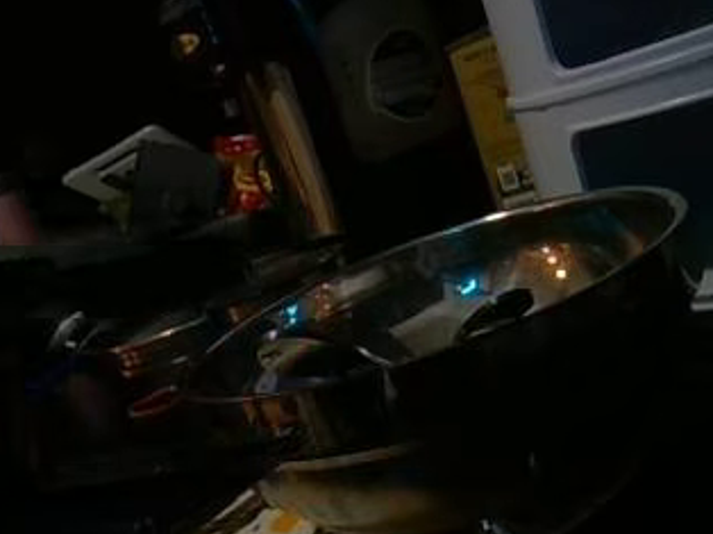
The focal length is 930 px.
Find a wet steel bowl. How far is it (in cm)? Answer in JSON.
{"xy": [477, 376], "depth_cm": 23.2}
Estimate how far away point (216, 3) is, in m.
0.659
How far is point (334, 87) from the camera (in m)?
0.677
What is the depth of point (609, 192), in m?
0.317
